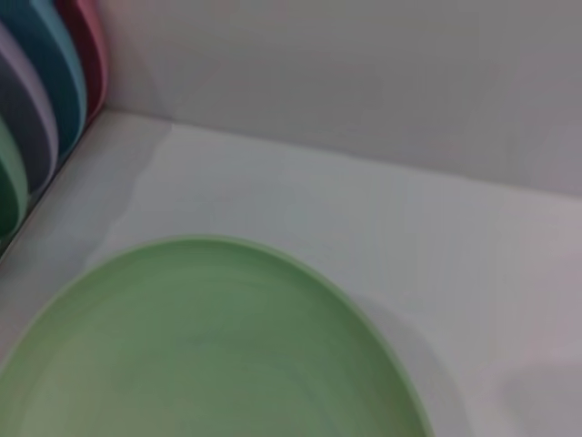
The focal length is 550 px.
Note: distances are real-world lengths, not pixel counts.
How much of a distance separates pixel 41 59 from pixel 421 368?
0.294 meters

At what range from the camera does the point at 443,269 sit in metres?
0.366

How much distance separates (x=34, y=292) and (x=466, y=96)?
12.08 inches

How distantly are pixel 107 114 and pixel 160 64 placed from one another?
8.1 centimetres

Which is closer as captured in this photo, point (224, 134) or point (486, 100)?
point (486, 100)

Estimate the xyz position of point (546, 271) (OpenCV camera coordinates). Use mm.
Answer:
(163, 34, 365)

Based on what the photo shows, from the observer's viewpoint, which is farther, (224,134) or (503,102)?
(224,134)

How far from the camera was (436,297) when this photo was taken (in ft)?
1.165

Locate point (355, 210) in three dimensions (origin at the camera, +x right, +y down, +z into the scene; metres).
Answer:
(0.041, -0.006, 0.392)

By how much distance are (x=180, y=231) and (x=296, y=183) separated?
91 millimetres

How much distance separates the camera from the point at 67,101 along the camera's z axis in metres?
0.362

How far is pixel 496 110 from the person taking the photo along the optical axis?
0.361m

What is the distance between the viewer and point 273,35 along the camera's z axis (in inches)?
14.01

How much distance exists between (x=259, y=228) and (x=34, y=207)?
0.166 meters

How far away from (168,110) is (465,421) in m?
0.309

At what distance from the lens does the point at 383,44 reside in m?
0.341

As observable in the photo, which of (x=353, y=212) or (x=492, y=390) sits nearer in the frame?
(x=492, y=390)

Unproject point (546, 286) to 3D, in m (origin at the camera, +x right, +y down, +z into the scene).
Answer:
(0.161, 0.043, 0.359)

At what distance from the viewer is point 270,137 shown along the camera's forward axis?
1.412ft

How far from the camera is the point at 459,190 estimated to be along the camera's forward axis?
40.0cm

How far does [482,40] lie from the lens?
1.062 feet
